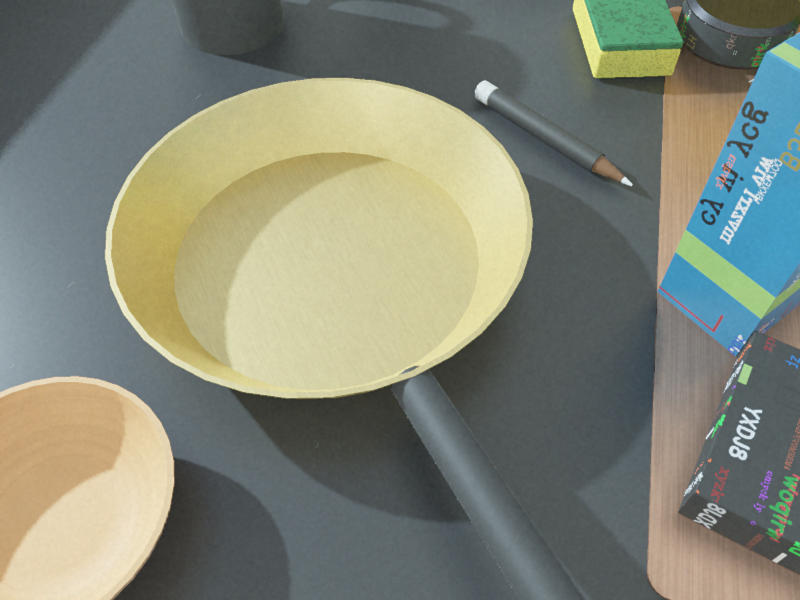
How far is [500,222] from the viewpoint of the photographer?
44.1cm

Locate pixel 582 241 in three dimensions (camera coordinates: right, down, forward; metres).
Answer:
(0.115, -0.037, 0.465)

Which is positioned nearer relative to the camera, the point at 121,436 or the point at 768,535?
the point at 768,535

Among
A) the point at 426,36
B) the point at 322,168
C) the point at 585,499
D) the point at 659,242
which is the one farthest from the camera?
the point at 426,36

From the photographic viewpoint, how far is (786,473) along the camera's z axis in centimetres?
34.4

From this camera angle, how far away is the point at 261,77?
1.850 ft

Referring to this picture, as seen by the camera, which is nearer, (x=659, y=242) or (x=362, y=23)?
(x=659, y=242)

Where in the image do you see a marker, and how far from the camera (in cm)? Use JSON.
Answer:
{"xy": [548, 132], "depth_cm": 50.6}

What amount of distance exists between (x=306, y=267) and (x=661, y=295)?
0.697 ft

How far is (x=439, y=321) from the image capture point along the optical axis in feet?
1.396

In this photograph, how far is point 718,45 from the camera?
0.547 metres

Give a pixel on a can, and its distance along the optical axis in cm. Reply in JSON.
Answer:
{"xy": [737, 29], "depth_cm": 53.4}

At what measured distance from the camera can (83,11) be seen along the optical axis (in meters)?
0.618

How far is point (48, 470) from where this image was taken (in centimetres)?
37.5

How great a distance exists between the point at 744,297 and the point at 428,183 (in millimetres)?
207

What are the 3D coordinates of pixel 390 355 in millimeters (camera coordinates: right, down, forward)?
(-5, 31, 412)

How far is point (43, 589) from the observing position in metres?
0.341

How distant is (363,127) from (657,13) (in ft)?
0.799

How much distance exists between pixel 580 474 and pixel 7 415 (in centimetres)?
29.0
